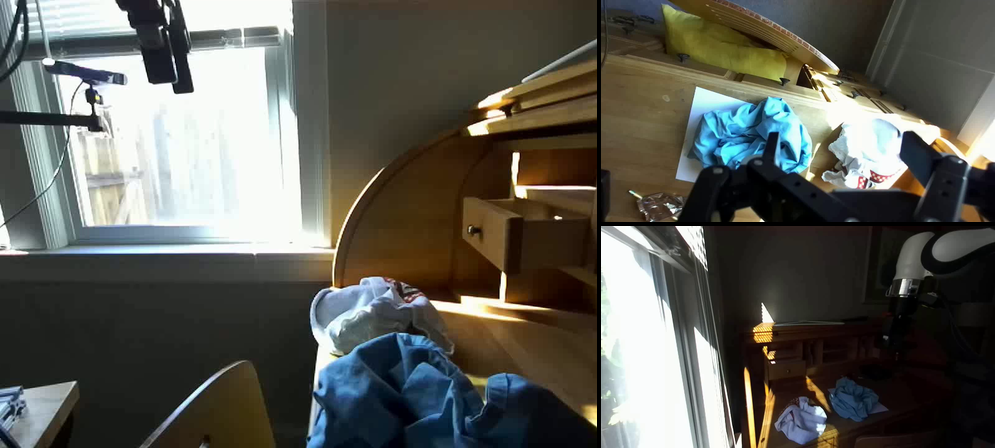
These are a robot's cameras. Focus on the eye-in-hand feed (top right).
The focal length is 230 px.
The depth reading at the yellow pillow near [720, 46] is 77 cm.
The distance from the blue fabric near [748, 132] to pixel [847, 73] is 80 cm.
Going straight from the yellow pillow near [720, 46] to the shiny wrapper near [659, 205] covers 52 cm.
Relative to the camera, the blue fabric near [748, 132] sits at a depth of 54 cm.
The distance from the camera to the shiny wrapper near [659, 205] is 64 cm.
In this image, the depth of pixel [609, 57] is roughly 49 cm.
